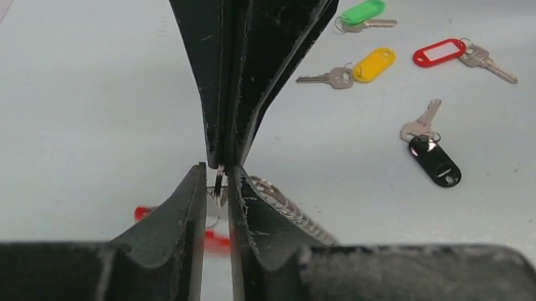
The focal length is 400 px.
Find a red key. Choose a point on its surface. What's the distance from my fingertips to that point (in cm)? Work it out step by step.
Where the fingertips would meet: at (214, 174), depth ≈ 14.9 cm
Red key: at (447, 49), depth ≈ 37.5 cm
Ahead = object depth - fingertip depth = 37.5 - 14.9 = 22.6 cm
Right of the fingertips ≈ 21.7 cm
Down from the fingertips ≈ -9.1 cm
Total distance = √(ahead² + right² + down²) = √(22.6² + 21.7² + (-9.1)²) = 32.6 cm
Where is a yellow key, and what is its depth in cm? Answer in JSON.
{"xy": [367, 70], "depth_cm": 37.9}
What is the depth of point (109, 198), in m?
0.36
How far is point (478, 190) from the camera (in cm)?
30.8
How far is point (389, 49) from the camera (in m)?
0.39
